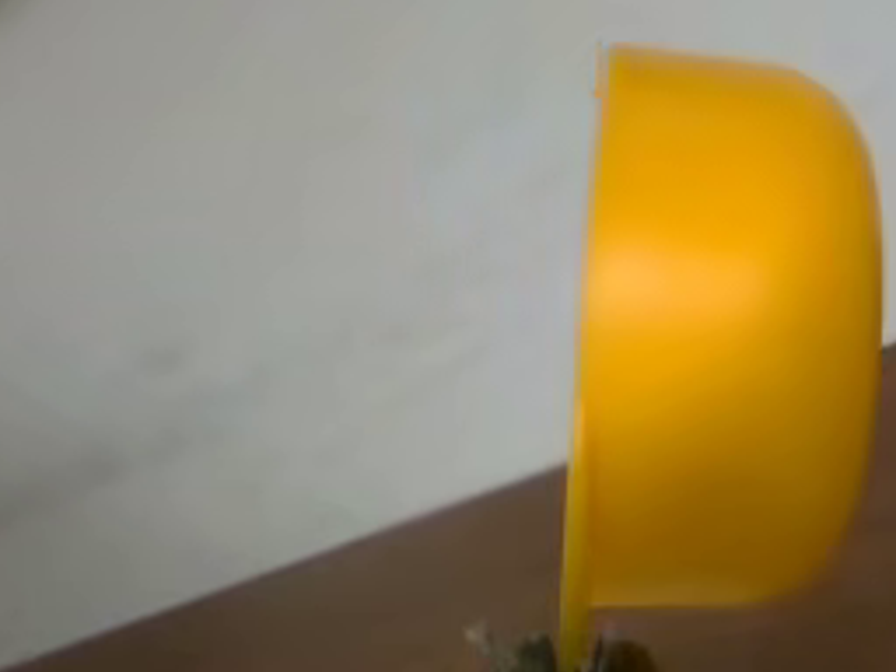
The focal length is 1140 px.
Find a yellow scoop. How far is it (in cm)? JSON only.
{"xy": [729, 313], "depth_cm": 9.3}
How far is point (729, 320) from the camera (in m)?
0.093
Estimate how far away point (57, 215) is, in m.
0.613
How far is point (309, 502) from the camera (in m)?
0.714
